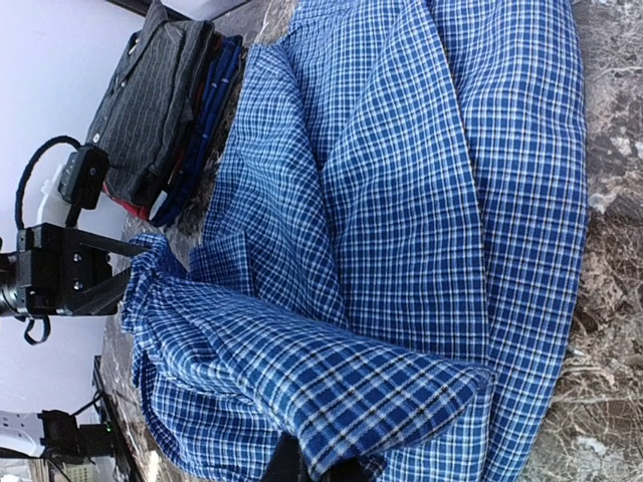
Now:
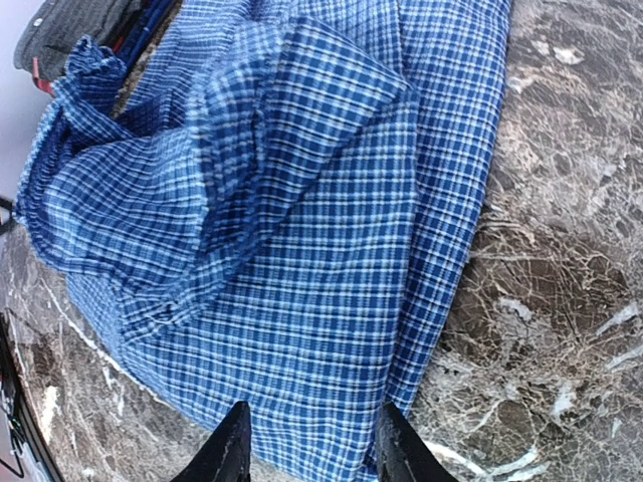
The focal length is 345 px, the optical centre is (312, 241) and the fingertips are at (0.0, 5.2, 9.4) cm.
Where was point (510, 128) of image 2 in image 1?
[595, 260]
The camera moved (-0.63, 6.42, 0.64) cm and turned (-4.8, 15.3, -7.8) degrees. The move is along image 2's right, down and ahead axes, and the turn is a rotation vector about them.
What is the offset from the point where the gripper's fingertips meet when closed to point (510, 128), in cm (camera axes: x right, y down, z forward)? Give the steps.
In image 1: (595, 260)
Lens distortion: too large to triangulate
Depth ≈ 13.6 cm
Right of the camera ≈ 9.2 cm
Down from the camera ≈ -5.3 cm
Offset = (right, down, depth) − fingertips = (9.2, -5.3, 13.6) − (0.0, 5.2, 9.4) = (9.2, -10.5, 4.2) cm
Is that point where the fingertips would close? no
